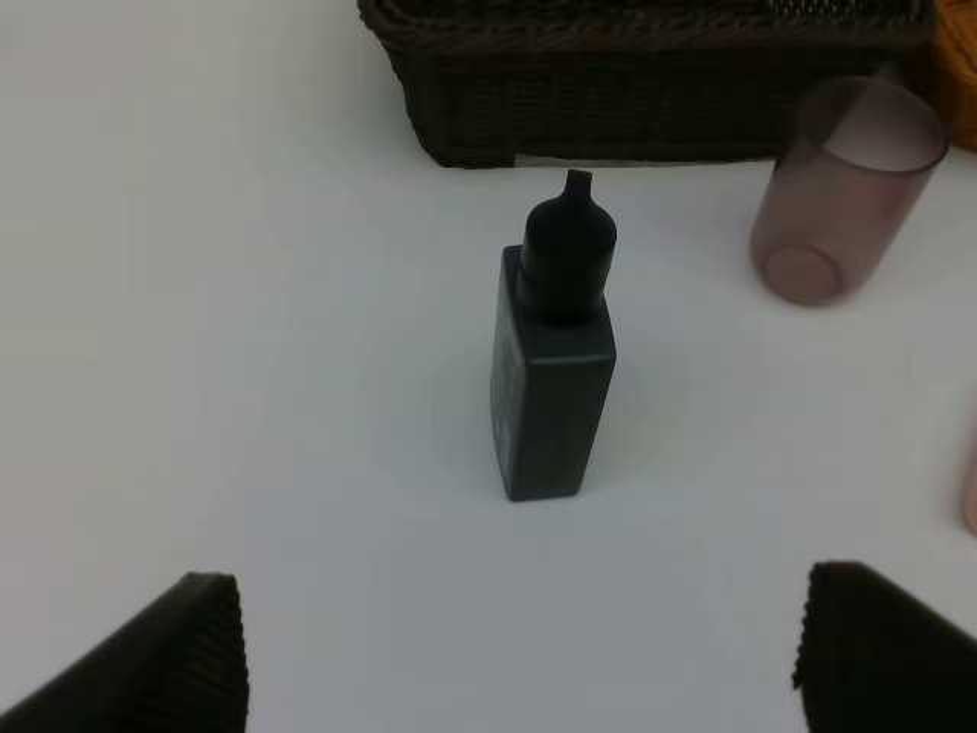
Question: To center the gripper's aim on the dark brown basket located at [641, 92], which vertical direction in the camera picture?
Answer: up

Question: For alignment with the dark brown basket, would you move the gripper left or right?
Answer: right

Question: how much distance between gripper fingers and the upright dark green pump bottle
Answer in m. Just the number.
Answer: 0.209

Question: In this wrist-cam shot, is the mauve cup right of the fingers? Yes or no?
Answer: Yes.

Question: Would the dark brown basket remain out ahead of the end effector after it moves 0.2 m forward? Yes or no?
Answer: Yes.

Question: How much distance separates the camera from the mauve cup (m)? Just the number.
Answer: 0.427

